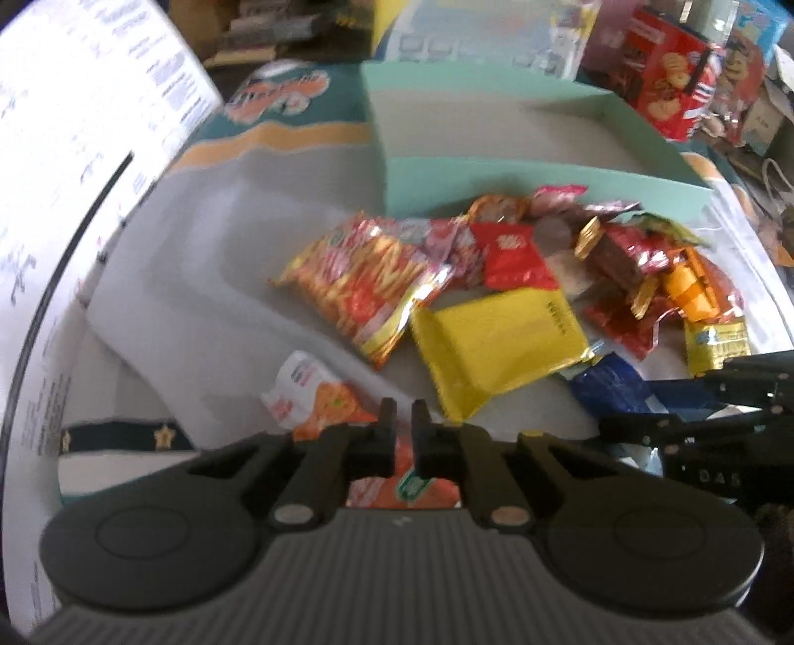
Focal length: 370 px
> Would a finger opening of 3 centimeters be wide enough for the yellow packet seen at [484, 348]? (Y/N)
N
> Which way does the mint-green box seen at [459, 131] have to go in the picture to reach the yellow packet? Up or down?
Down
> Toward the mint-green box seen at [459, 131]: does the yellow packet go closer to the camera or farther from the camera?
Farther
